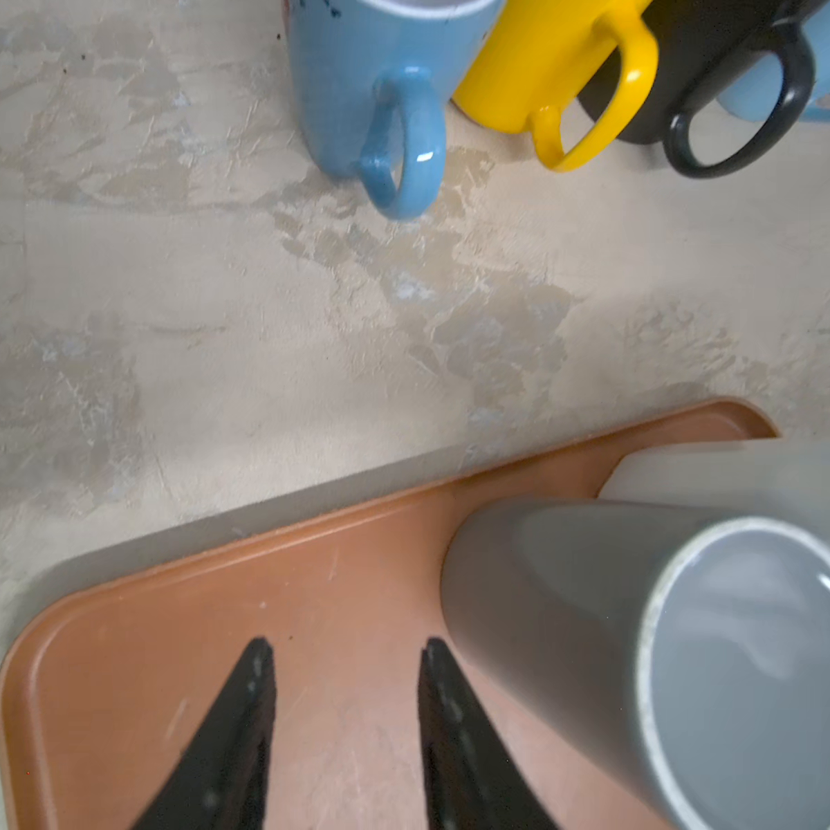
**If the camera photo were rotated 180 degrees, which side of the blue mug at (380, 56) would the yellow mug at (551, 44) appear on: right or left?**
Left

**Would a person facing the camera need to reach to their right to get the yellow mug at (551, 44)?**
No

